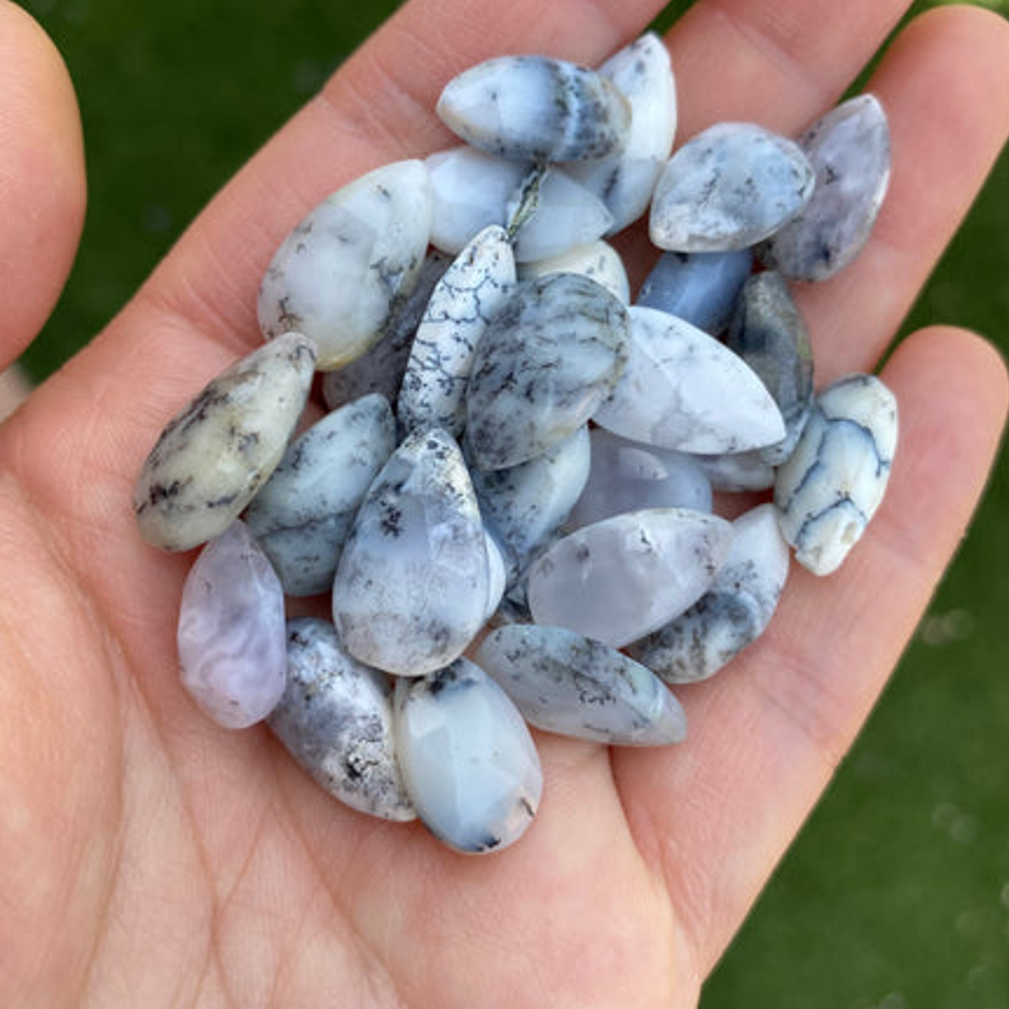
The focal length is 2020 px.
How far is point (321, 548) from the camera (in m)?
0.177
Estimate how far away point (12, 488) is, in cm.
17.4
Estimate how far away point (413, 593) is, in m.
0.170
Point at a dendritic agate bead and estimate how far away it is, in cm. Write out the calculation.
Pixel: (415, 563)
Endpoints: (396, 673), (436, 429)
Apparent size = √((436 − 396)² + (673 − 429)²) = 247 px
True size ≈ 2.1 cm
Depth = focal length × true size ÷ apparent size = 2020 × 2.1 ÷ 247 = 17.2 cm
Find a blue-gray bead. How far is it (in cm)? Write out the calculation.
Pixel: (544, 368)
Endpoints: (476, 467), (598, 284)
Apparent size = √((598 − 476)² + (467 − 284)²) = 220 px
True size ≈ 1.9 cm
Depth = focal length × true size ÷ apparent size = 2020 × 1.9 ÷ 220 = 17.4 cm
